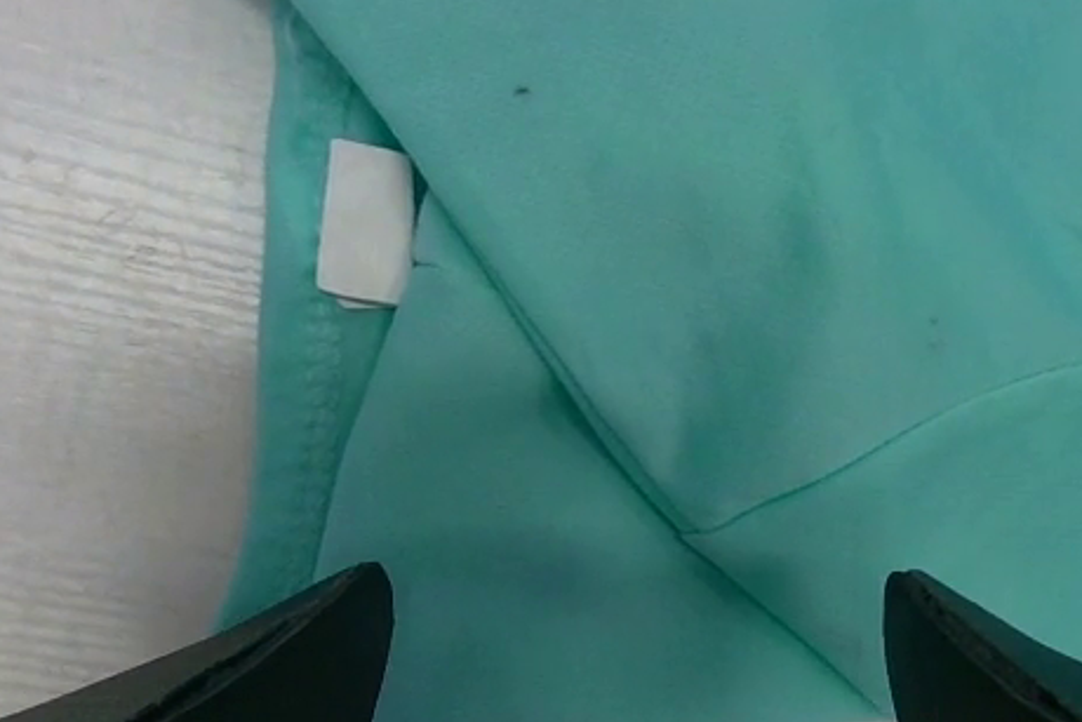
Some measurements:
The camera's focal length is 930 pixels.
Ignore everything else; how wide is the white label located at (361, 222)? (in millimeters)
16 millimeters
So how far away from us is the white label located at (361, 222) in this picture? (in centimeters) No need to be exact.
16 centimeters
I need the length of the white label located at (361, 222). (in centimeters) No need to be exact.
3 centimeters
